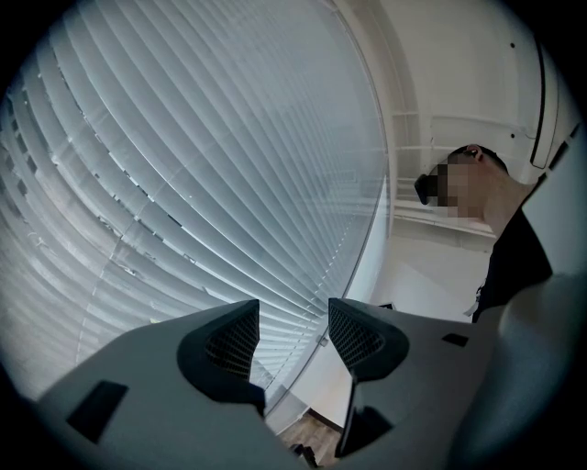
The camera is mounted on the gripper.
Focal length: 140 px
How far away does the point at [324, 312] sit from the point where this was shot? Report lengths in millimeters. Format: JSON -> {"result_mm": 410}
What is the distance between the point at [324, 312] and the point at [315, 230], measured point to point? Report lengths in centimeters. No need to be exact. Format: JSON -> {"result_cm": 30}
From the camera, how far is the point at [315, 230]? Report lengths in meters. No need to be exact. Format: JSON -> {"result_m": 0.29}
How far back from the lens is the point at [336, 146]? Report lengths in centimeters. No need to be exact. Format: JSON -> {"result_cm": 29}
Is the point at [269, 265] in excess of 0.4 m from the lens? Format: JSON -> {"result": false}
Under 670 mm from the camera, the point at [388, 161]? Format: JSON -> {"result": false}
